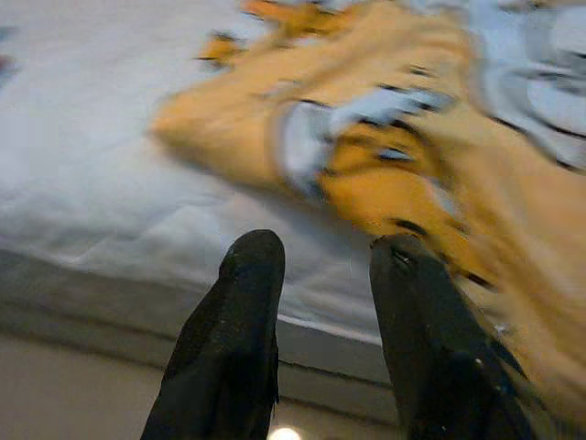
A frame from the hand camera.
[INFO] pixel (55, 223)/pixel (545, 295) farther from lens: pixel (55, 223)
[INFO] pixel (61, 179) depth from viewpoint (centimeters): 44.4
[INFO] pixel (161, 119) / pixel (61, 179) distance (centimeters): 15.4
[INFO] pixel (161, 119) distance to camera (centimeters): 40.4
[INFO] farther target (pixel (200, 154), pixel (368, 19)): pixel (368, 19)
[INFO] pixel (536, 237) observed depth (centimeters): 26.8
